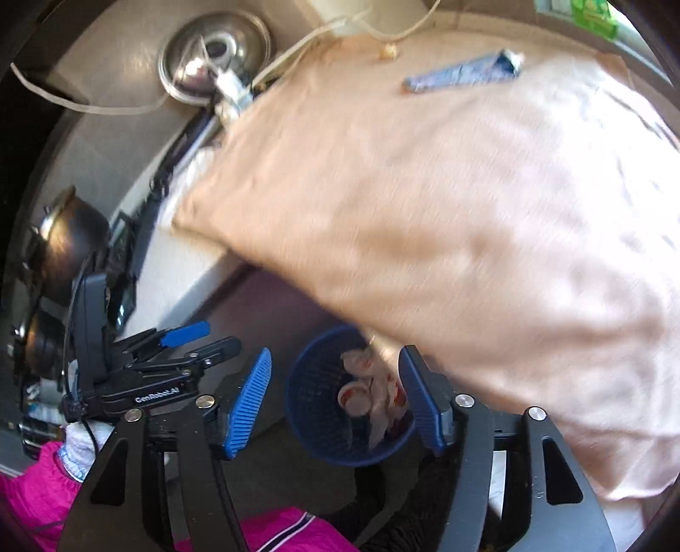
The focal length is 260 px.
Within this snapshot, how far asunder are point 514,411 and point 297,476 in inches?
43.27

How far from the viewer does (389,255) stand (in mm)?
160

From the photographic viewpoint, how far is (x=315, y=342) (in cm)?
48.2

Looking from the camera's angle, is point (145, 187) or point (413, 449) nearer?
point (145, 187)

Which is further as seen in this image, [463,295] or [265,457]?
[265,457]

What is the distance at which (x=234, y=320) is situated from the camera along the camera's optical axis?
0.39 metres

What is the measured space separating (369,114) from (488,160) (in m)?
0.15

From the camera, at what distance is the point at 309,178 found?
0.755ft

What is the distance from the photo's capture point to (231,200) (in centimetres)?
27.1

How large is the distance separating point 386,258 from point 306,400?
42.1 centimetres

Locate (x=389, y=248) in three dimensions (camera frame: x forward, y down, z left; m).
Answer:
(0.161, -0.022, -0.033)

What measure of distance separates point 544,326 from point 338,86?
390mm

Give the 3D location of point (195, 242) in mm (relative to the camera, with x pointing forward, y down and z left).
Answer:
(306, -54, 185)

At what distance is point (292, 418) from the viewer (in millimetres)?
418

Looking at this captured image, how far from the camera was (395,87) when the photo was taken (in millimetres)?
252

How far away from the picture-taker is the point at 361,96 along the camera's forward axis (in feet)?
0.88

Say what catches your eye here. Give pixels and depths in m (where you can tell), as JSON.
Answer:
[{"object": "blue wrapper", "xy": [463, 72]}, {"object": "tan cloth", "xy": [446, 212], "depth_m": 0.146}, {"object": "metal lid", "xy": [212, 55]}]

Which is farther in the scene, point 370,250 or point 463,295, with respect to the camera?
point 370,250
